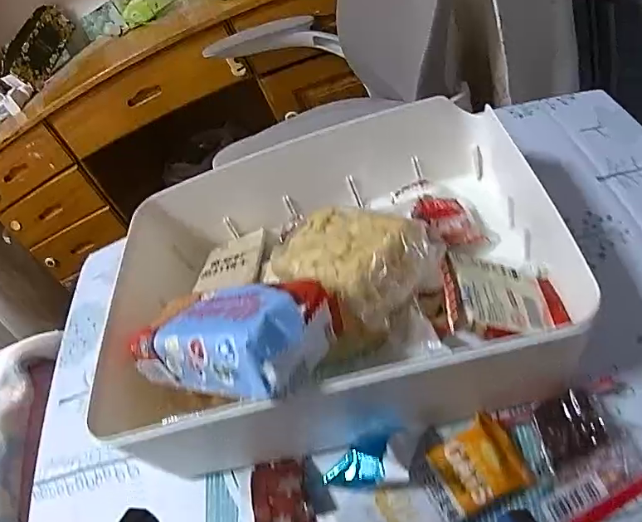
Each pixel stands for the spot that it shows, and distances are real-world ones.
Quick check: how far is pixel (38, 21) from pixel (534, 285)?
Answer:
Around 1.583 metres.
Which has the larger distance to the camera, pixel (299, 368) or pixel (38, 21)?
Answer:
Pixel (38, 21).
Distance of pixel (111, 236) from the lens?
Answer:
Around 1.369 metres.
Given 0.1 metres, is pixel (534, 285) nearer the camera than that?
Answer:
Nope.
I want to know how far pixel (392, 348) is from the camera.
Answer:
Around 0.283 metres.
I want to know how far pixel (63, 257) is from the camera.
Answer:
Around 1.394 metres.
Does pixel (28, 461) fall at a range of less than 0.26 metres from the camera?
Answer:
Nope.
